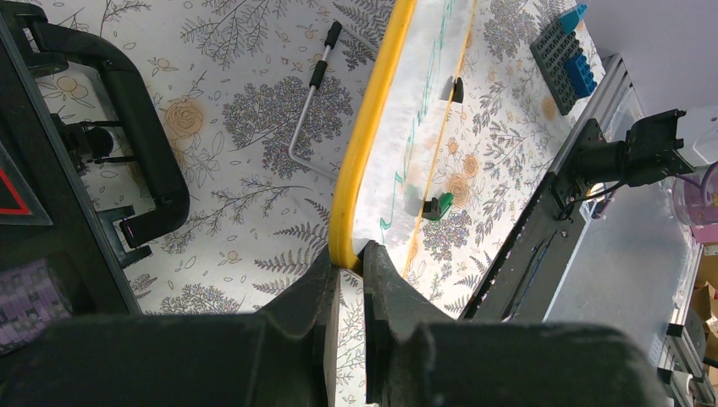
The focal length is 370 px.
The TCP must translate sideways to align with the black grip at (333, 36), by 2.5 cm left.
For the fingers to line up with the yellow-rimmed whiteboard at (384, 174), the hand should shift 1.2 cm right.
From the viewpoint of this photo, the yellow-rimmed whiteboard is 15.6 cm away.
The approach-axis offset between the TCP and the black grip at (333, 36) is 27.7 cm.
